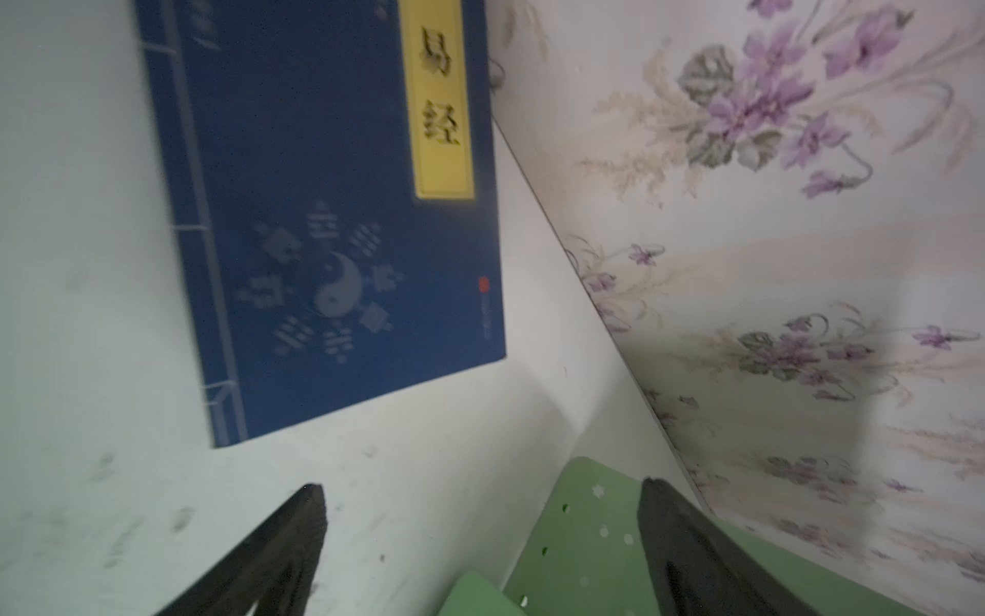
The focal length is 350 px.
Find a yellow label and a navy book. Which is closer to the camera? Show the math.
Yellow label: at (432, 35), depth ≈ 15.6 cm
Navy book: at (323, 103), depth ≈ 13.3 cm
Compare the depths: 13.3 < 15.6
Closer to the camera: navy book
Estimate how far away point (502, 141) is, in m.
0.21
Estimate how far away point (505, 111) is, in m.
0.22
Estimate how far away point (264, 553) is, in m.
0.07
